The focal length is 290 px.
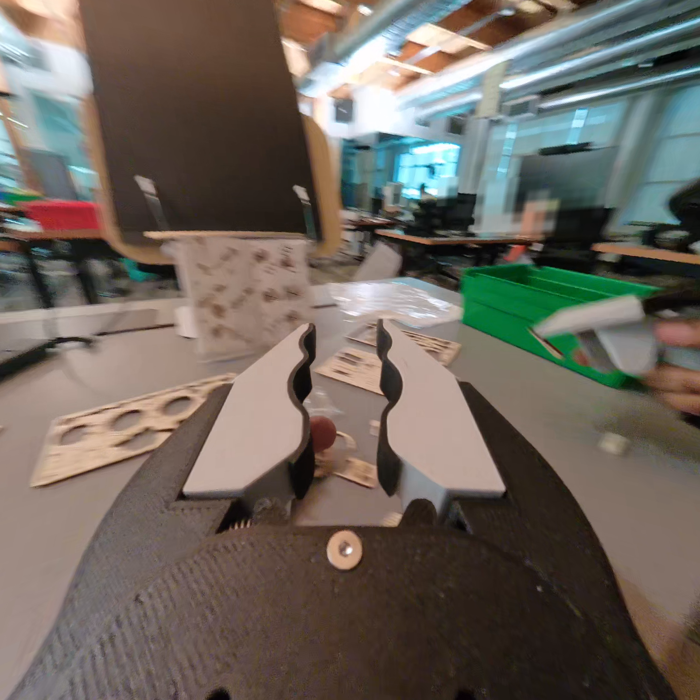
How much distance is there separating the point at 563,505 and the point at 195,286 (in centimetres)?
41.6

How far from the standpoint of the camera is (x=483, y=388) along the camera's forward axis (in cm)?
37.1

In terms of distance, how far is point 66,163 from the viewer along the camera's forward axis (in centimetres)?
188.7

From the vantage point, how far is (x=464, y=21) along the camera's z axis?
13.064 feet

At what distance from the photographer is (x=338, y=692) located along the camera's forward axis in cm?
3.7

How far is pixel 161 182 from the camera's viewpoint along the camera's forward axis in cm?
39.1

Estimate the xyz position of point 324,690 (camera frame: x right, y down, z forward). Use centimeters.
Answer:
(-0.3, 4.3, 3.7)

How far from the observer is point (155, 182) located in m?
0.387

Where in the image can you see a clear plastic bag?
(390, 299)

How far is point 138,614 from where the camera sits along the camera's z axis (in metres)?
0.043

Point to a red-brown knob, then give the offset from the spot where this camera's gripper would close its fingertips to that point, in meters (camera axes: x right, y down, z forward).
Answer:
(322,431), offset (-0.023, 0.083, 0.092)

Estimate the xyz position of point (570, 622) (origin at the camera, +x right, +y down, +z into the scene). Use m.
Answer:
(0.032, 0.039, 0.043)

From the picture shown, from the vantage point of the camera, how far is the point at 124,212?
0.372m

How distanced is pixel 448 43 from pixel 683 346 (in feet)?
21.663

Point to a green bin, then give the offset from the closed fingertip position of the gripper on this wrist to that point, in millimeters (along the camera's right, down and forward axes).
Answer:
[530,303], offset (276, -57, 296)

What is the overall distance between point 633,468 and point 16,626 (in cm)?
44.5

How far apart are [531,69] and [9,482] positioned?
6739mm

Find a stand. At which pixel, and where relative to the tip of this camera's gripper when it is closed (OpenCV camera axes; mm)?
(212, 146), offset (-198, -278, 269)

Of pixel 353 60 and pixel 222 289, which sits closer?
pixel 222 289

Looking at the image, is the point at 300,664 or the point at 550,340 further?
the point at 550,340

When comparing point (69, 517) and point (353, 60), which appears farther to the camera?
point (353, 60)
